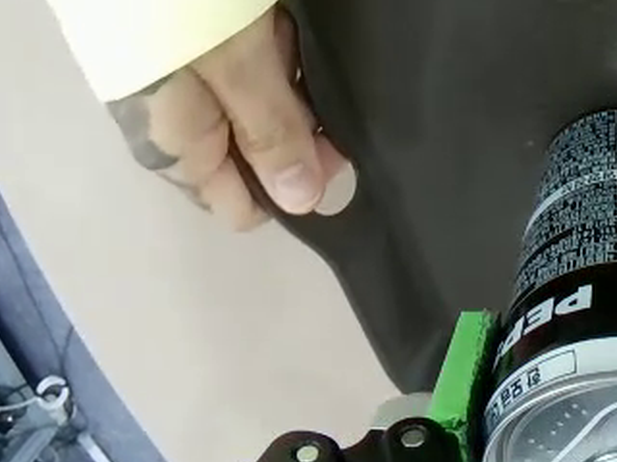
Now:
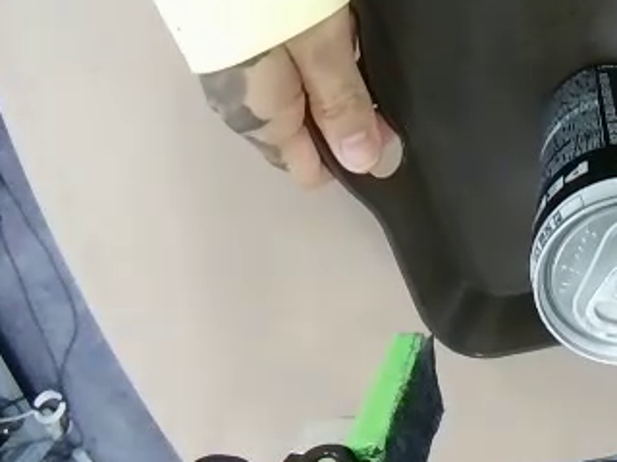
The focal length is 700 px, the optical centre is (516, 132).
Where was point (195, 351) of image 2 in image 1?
[174, 360]
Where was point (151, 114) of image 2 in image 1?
[111, 112]
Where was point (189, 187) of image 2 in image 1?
[156, 189]
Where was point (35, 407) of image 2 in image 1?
[38, 393]
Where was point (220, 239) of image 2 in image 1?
[192, 244]
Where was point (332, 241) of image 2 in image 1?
[310, 246]
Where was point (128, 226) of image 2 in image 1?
[96, 230]
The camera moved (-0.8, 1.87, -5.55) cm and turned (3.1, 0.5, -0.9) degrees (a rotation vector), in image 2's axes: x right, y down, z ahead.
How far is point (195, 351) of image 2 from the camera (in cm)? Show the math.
Same point in image 1: (174, 360)
Lens distortion: too large to triangulate
Depth by eye ≈ 56.5 cm
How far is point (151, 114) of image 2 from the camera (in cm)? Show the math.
Same point in image 1: (111, 112)
Lens distortion: too large to triangulate
Depth by eye ≈ 49.5 cm
